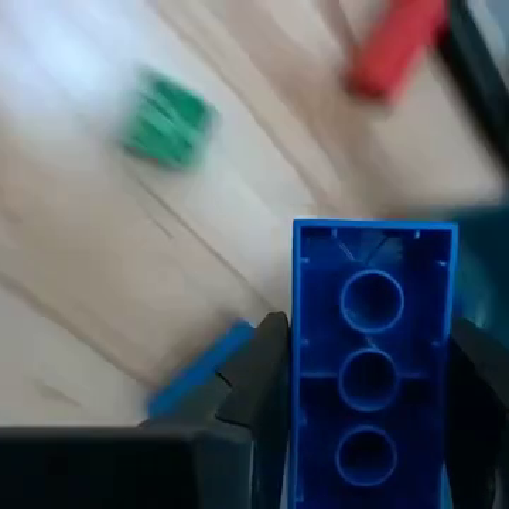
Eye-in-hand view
Input: Give your best guess for how wide the green block @ (167, 135) is. Report lengths in m. Leave out the unit.
Output: 0.031
Input: If I'm looking through this camera, how far away is the blue block @ (373, 266) (m)? Leave out the unit.
Output: 0.088
Input: Report the point-to-point distance between the blue block @ (373, 266) and the green block @ (167, 135). Report lengths in m. Leave out the unit.
Output: 0.134
